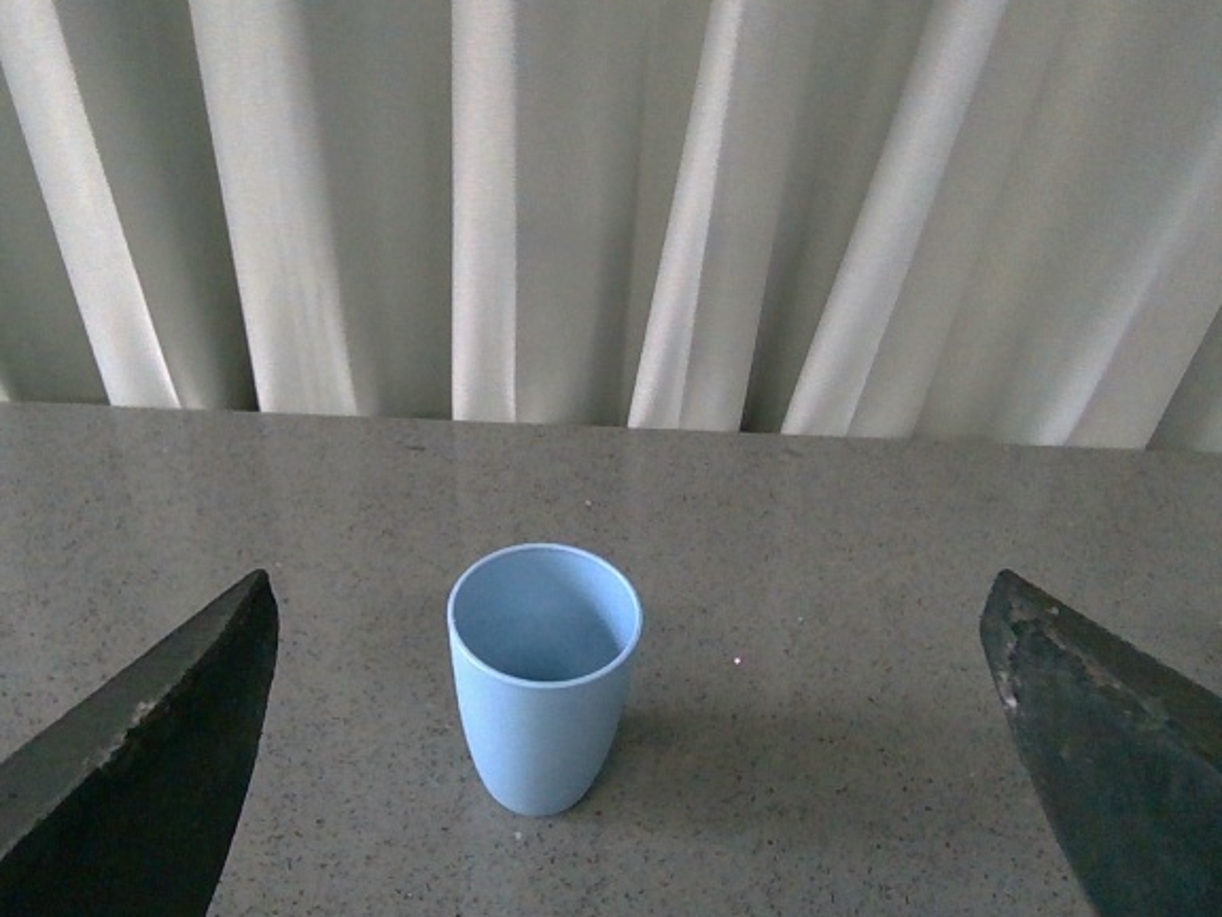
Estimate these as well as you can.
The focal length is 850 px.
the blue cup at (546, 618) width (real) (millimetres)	66
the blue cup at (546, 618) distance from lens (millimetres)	385
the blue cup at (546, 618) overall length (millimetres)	116
